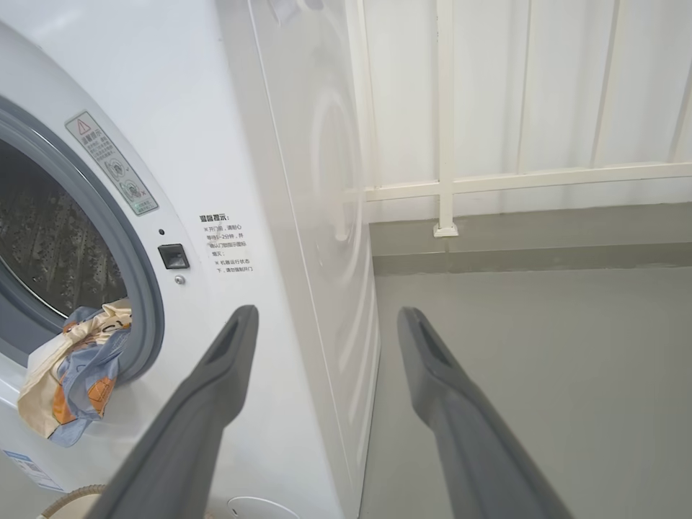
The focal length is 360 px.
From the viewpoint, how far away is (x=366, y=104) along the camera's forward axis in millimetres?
1111

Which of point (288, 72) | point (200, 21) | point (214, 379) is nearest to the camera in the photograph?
point (214, 379)

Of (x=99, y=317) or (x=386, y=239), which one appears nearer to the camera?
(x=99, y=317)

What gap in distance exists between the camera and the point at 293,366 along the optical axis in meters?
0.299

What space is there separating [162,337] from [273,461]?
0.184 meters

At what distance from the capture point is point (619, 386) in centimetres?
67.4

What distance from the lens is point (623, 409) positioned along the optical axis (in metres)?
0.627

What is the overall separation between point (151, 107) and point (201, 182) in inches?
2.08

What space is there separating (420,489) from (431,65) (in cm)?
105.0

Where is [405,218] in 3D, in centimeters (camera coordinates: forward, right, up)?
(133.0, 21.7, 14.7)

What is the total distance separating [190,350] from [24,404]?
0.245 meters

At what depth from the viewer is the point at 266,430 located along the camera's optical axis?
0.347m

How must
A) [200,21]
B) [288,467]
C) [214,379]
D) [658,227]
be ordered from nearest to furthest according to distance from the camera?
[214,379], [200,21], [288,467], [658,227]

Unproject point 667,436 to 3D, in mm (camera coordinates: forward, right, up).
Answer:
(567, 524, -287)

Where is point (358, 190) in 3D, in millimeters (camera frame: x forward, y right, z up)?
(614, 21, 116)

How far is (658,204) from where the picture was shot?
117.9cm

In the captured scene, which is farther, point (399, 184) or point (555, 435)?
point (399, 184)

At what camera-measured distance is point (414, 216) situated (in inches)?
51.62

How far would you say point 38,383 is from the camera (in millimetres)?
379

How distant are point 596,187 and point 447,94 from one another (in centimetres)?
58.0

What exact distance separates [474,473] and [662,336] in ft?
3.207

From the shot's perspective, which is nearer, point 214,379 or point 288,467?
point 214,379

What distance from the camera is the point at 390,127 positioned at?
1146 millimetres
